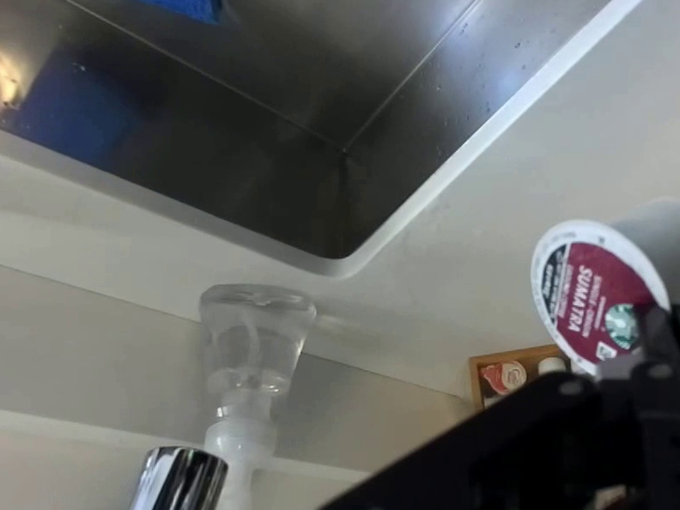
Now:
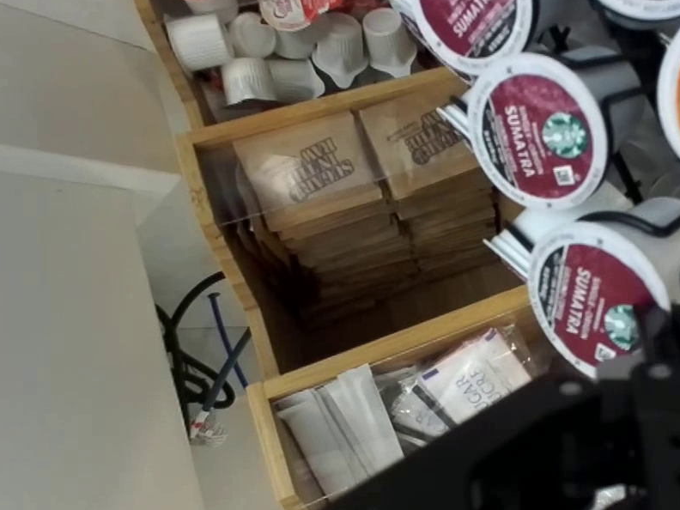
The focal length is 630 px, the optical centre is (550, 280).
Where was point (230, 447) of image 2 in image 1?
out of view
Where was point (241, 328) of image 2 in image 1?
out of view
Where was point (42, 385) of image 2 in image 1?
out of view
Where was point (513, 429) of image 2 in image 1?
on the gripper
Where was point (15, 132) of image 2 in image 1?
hidden
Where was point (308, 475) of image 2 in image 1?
out of view
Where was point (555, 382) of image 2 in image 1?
on the gripper
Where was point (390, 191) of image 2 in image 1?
out of view
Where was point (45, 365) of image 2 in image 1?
out of view
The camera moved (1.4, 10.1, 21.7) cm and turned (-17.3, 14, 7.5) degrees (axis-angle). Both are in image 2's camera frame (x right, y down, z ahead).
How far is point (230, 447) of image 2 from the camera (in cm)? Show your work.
In image 1: out of view, so can't triangulate
Depth by eye ~ 78.5 cm
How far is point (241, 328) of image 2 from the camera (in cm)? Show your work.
In image 1: out of view, so can't triangulate
Depth by eye ~ 81.6 cm
